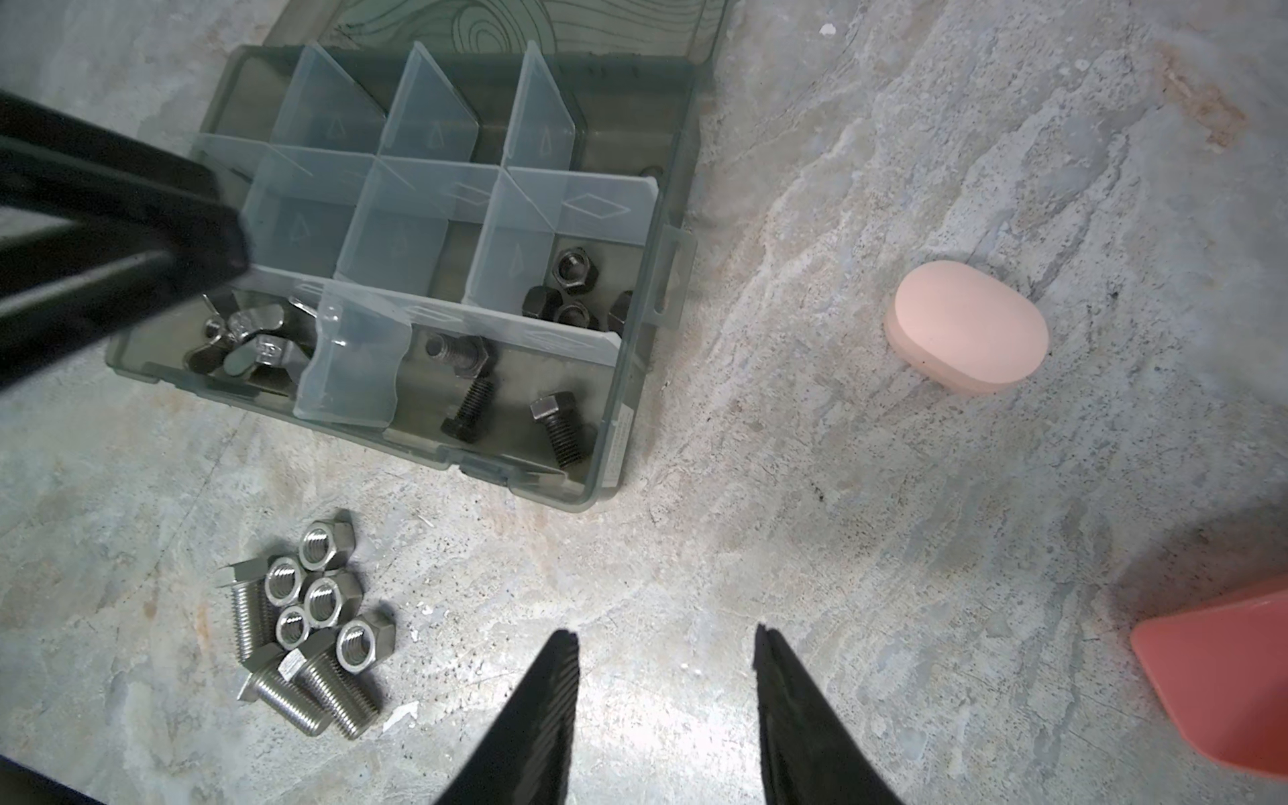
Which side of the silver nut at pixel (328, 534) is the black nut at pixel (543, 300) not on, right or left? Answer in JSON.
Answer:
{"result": "left"}
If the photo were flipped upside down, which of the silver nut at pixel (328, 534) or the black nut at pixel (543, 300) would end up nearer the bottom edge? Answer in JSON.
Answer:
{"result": "the black nut"}
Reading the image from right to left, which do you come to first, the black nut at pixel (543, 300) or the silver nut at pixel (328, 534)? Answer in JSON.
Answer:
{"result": "the black nut"}
